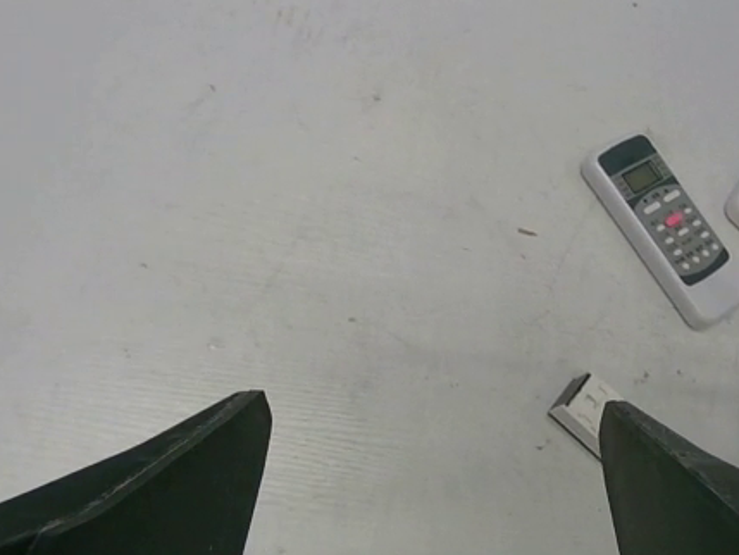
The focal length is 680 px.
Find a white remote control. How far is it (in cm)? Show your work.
Location: (627, 176)
Edges: (609, 148), (727, 314)
Size in pixels = sqrt((727 - 609)^2 + (314 - 148)^2) = 204 px
Real size: about 12.8 cm
Distance = focal length * real size / size in pixels = 680 * 12.8 / 204 = 42.7 cm
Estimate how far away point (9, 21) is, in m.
0.36
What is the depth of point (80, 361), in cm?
32.4
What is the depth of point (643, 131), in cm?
46.7
